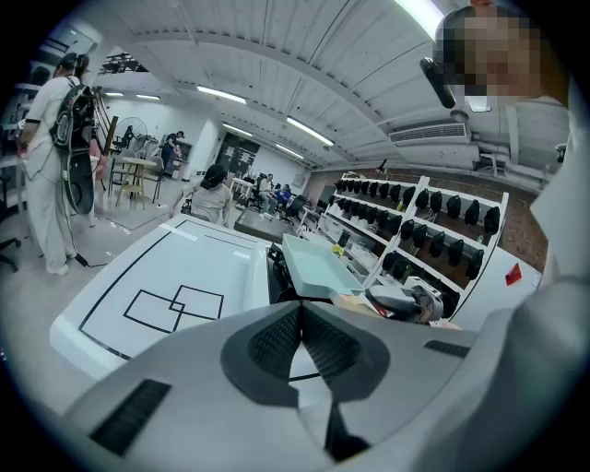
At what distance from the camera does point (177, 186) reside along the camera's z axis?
3253 millimetres

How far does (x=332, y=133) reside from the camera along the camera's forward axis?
123.92 inches

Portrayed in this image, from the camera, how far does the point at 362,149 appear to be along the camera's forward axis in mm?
3205

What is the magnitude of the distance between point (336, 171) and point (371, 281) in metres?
3.737

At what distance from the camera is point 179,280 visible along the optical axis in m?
0.246

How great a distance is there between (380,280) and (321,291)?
1830mm

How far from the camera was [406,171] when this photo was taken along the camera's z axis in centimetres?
228.5

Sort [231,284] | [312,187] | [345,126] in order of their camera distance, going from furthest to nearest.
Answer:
[312,187], [345,126], [231,284]

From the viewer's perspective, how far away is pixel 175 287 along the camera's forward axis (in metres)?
0.227

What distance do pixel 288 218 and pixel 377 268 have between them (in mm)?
3633

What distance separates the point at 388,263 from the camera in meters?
1.560

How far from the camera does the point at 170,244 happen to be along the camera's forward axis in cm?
32.0

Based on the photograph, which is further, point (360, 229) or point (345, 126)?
point (345, 126)

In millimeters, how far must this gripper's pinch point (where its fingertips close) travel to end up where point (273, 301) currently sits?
147

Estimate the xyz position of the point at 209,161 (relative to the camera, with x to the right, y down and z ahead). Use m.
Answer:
(-3.481, -2.915, 4.582)

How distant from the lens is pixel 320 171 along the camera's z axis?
4.746 m

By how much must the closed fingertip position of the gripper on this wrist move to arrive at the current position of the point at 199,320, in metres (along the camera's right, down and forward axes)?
(-0.187, 0.101, 0.089)

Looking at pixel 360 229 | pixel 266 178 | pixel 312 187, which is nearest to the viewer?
pixel 360 229

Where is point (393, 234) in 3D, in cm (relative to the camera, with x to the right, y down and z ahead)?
(124.9, -1.3, 162.9)

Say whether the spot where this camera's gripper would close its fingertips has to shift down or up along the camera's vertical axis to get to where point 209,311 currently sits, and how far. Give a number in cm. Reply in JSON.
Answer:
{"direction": "down", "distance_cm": 9.6}

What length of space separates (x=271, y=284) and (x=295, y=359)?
0.155m

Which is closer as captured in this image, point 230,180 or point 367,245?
point 367,245

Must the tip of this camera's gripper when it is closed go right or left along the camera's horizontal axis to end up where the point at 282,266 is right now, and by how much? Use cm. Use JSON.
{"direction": "left", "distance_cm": 4.8}

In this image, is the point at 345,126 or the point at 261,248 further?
the point at 345,126

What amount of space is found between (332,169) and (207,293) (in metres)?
4.921

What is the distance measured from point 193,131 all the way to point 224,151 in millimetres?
1443

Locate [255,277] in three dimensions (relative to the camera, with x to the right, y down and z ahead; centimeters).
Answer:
(-8.6, 8.7, 27.1)
